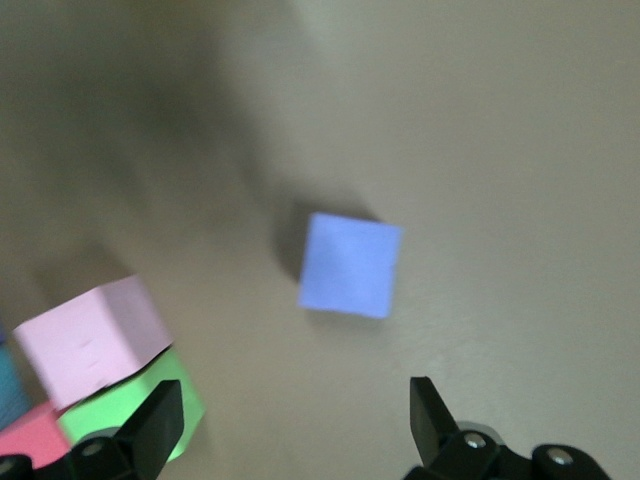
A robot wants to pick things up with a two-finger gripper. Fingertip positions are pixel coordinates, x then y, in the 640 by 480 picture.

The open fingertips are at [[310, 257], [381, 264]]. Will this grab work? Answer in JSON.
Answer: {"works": false, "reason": "too_narrow"}

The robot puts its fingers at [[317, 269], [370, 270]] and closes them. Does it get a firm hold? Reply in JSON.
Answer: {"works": false, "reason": "too_narrow"}

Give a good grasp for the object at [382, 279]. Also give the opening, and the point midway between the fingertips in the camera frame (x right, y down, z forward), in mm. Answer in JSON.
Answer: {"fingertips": [[290, 254], [400, 268]], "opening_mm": 80, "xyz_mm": [17, 14, 283]}

